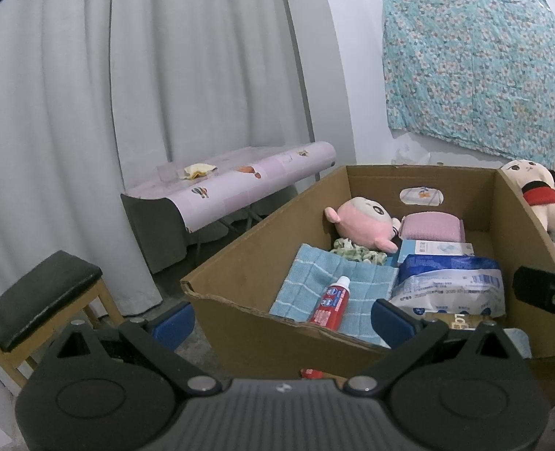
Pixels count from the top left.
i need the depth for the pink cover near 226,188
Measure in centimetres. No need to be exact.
The camera is 80 cm from the pink cover near 226,188.
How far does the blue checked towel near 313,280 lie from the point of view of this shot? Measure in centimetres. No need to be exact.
33 cm.
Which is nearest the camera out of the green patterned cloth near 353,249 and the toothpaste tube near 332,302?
Closer: the toothpaste tube
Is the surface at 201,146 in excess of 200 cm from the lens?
no
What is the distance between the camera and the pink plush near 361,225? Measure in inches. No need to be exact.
Close to 16 in.
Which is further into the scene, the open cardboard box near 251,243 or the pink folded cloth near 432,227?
Probably the pink folded cloth.
